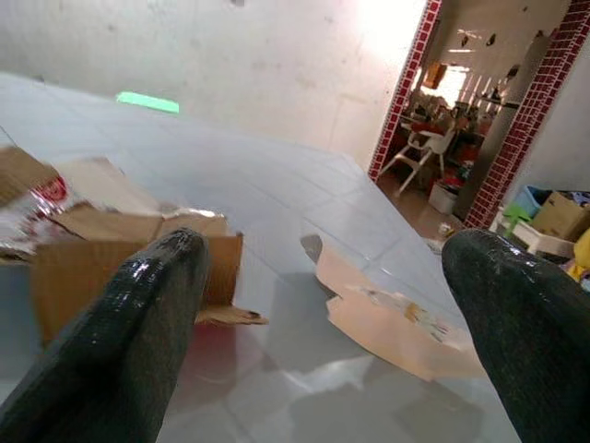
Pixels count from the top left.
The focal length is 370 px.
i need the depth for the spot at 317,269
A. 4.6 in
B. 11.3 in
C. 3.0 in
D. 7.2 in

B.

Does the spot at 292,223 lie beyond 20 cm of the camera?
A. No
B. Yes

B.

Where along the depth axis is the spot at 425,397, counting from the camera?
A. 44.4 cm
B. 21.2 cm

B.

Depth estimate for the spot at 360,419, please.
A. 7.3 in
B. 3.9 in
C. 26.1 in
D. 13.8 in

A.

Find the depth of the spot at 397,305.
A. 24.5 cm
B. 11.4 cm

A.

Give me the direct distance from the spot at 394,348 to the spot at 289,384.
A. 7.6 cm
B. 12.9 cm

A.

